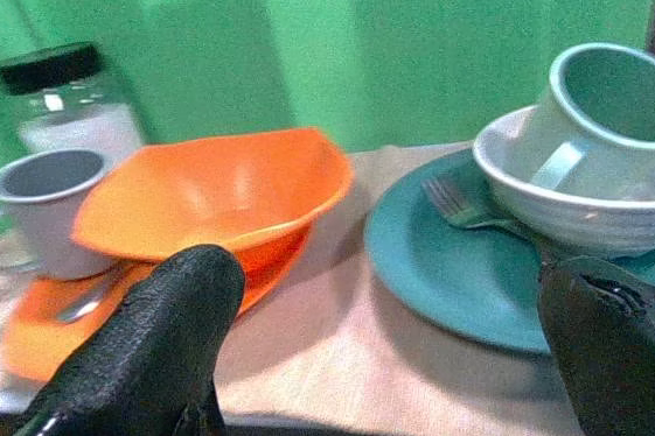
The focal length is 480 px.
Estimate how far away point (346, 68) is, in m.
0.44
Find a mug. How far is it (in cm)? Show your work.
Pixel: (25, 195)
Opposite edges: (35, 154), (46, 274)
Size in the image = sqrt((46 - 35)^2 + (274 - 154)^2) = 121 px
Actual size: about 9.2 cm
Depth = focal length * actual size / size in the image = 480 * 9.2 / 121 = 36.5 cm
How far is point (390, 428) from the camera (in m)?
0.21
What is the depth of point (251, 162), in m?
0.38
